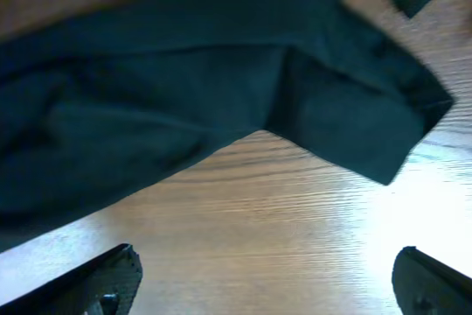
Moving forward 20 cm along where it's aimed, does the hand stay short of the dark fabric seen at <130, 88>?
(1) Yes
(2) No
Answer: 2
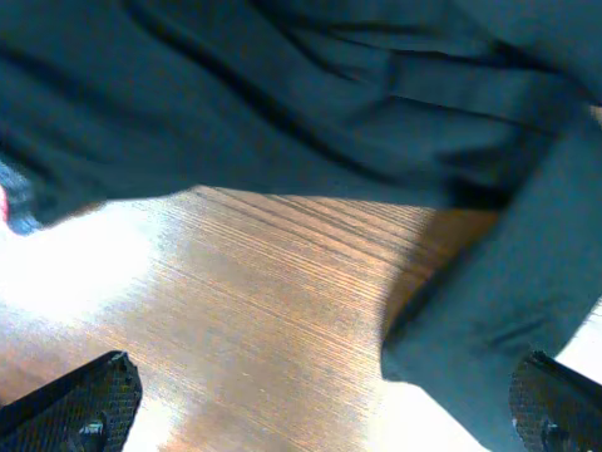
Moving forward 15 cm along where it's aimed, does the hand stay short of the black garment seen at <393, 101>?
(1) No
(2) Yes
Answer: 2
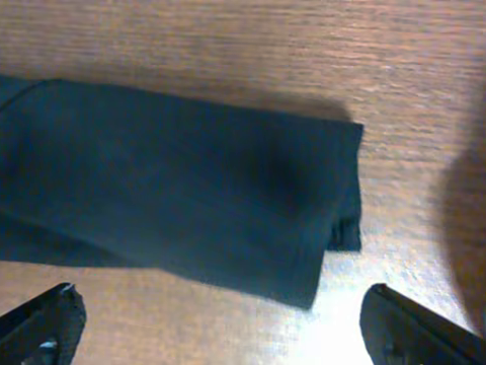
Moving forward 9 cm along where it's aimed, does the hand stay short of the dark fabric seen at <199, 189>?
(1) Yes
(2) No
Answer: 2
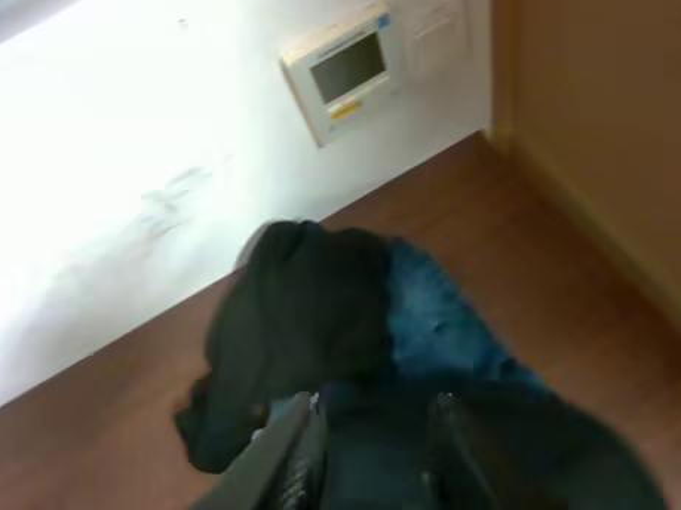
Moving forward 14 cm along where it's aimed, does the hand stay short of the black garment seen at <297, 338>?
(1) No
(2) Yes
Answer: 2
